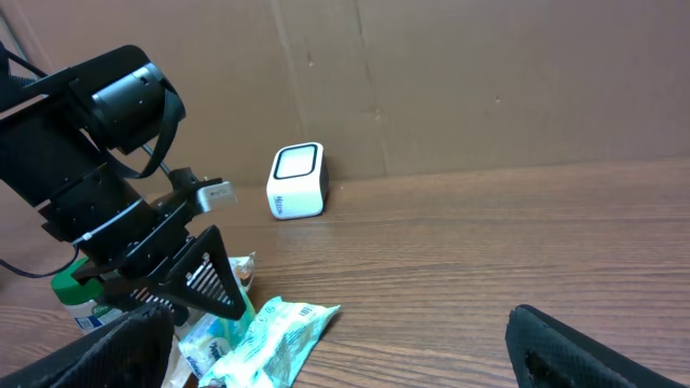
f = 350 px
How far left or right should I steer the arm to line up with the teal packet at (264, 362)?
Answer:
left by 62mm
I need the approach-axis distance from the fingertips to the green lid at (72, 292).
Answer:
210mm
Relative to the gripper, how far over to the left or right is the green lid at (72, 292)?
Answer:
left by 281mm
